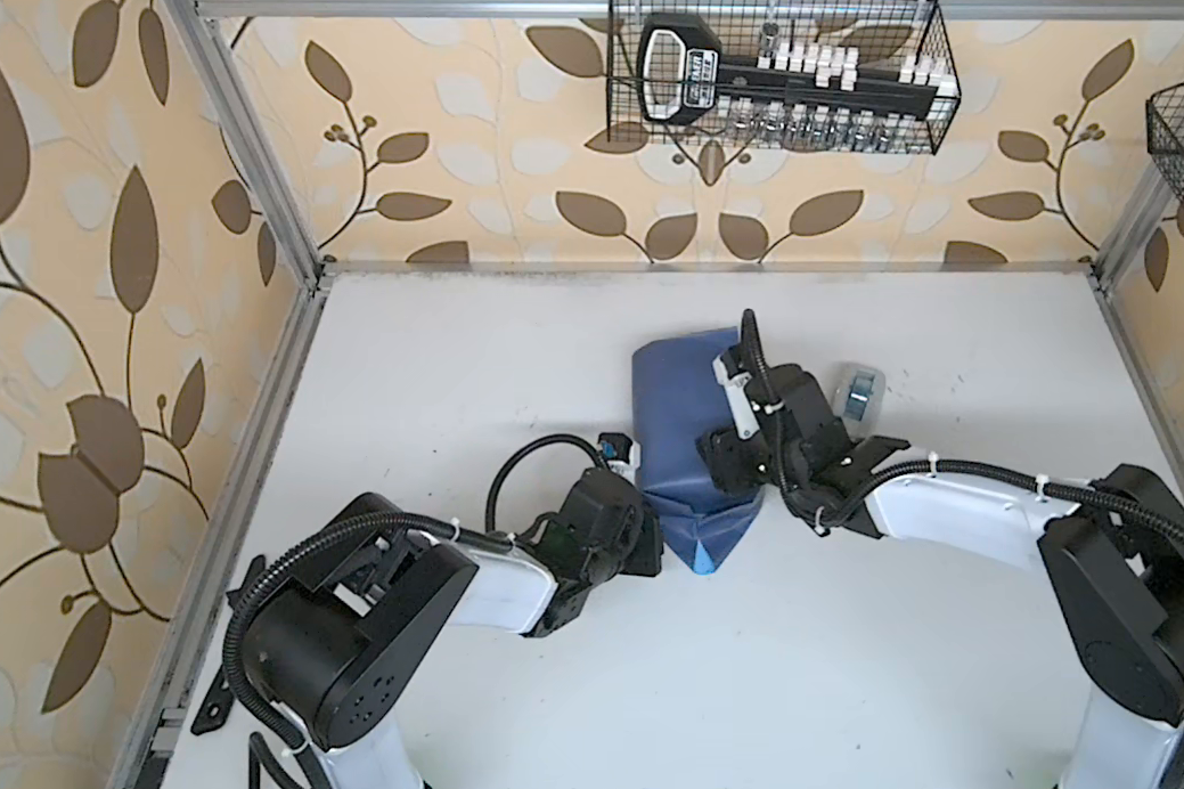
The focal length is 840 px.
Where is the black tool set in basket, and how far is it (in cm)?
(788, 92), 86.5 cm
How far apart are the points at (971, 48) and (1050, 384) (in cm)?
44.1
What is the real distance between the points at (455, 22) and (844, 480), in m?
0.688
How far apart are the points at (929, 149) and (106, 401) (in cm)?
89.0
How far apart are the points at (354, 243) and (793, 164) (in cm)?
64.6
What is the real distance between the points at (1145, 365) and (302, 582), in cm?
112.8
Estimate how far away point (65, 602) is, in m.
0.779
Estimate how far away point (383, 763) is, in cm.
58.7
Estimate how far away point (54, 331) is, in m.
0.769
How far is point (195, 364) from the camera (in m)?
0.996
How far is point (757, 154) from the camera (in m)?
1.119
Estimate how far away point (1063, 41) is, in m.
0.978
